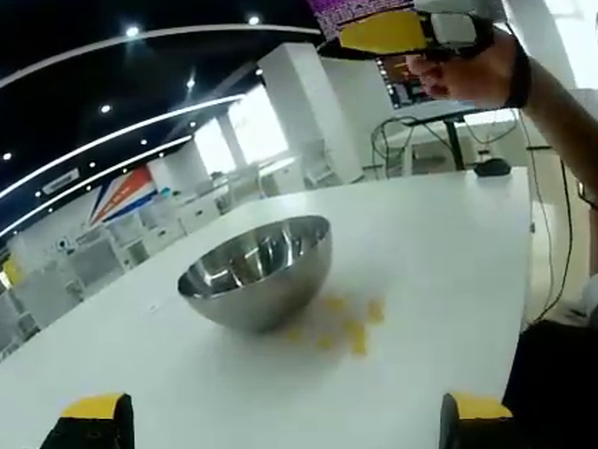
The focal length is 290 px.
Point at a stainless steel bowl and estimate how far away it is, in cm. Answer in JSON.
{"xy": [242, 298], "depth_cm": 25.4}
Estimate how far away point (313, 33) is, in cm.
355.0
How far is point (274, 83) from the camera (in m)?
3.807
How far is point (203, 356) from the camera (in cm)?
33.4
